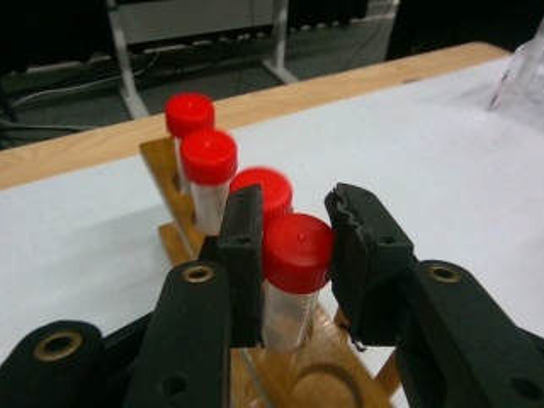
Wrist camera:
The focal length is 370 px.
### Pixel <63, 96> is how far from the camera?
65.5 in.

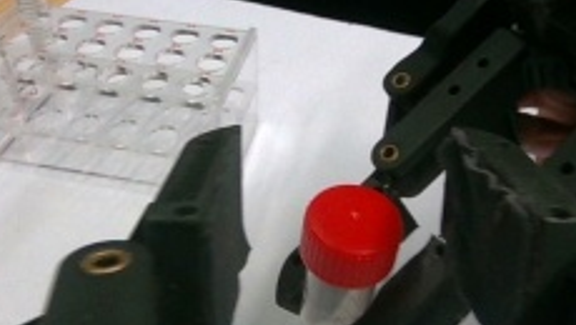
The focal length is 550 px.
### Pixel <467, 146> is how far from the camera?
3.5 in.

